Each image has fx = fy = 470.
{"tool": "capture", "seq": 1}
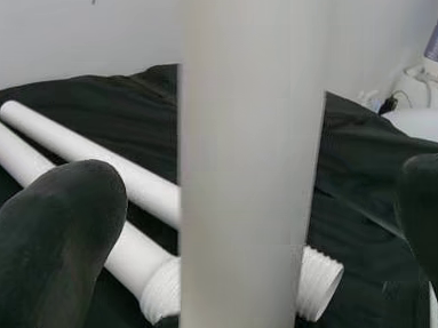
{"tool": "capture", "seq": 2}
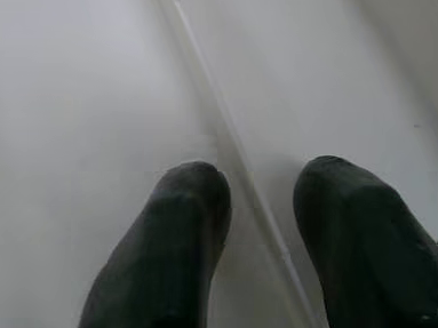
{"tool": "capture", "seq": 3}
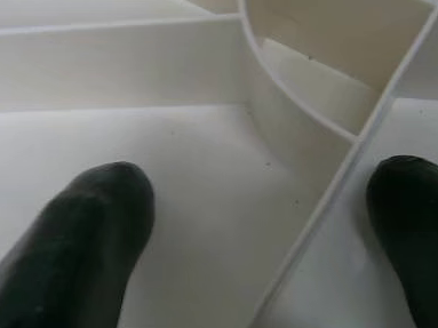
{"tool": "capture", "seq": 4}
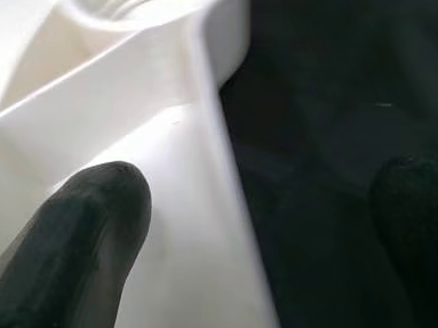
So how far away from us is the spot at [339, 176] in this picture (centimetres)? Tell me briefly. About 11.1 cm from the camera.
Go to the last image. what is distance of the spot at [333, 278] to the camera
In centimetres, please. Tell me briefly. 9.3 cm or so.
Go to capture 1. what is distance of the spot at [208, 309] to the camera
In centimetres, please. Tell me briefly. Looks like 11.4 cm.
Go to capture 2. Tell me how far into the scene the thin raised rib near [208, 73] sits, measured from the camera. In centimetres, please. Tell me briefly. Depth: 12.4 cm.
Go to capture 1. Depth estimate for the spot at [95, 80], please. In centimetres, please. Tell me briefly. 57.6 cm or so.
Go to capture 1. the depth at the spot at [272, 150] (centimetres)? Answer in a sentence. I'd say 9.5 cm.
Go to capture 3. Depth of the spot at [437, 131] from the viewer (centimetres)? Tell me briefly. Close to 10.7 cm.
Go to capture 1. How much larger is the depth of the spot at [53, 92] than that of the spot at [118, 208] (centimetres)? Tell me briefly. Looks like 42.8 cm.
